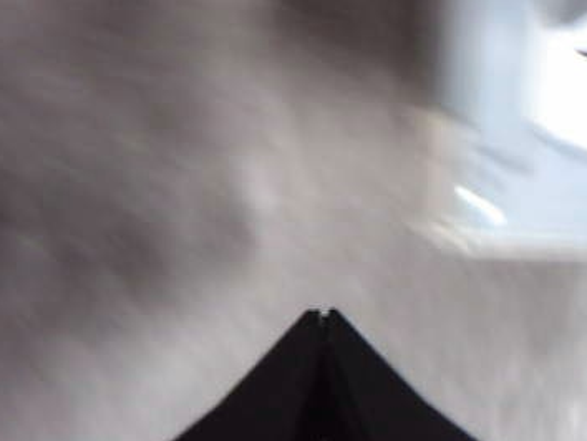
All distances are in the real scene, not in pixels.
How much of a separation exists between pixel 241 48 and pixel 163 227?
0.036m

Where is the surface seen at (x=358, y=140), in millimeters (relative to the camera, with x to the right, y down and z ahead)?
(15, -18, 172)

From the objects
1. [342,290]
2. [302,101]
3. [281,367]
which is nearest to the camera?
[281,367]

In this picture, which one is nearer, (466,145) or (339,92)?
(466,145)

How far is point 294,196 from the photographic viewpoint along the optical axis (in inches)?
6.22

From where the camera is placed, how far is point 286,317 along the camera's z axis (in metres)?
0.163

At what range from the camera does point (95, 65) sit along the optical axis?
11.7cm

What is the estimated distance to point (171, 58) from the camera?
128 millimetres

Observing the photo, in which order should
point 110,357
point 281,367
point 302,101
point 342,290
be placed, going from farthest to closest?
point 342,290, point 302,101, point 110,357, point 281,367

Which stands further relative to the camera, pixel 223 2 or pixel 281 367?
pixel 223 2

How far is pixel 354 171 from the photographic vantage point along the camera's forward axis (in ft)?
0.566

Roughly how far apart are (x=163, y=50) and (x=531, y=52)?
6.1 cm

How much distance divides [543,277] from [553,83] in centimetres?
14.4

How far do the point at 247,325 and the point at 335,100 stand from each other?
52 mm

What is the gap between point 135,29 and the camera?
0.398 ft

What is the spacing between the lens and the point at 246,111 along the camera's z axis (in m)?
0.143

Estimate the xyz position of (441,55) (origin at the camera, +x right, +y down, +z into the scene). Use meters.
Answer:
(0.039, -0.043, 0.193)

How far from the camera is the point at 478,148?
11.4 cm

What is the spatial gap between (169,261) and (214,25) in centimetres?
4.3

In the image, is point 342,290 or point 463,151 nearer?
point 463,151

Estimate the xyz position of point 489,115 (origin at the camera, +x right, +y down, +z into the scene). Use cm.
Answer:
(3.0, -1.6, 11.4)

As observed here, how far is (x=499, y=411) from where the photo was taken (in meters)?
0.261

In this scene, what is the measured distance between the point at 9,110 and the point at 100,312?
0.037 meters
